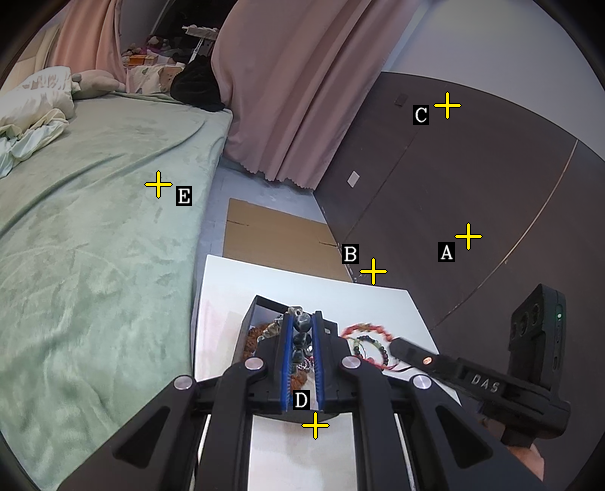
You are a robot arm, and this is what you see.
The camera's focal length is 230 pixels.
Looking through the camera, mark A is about 68.8cm away.
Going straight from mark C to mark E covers 122.7cm.
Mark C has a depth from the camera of 77.9cm.
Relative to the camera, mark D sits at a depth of 21.9cm.
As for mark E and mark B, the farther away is mark B.
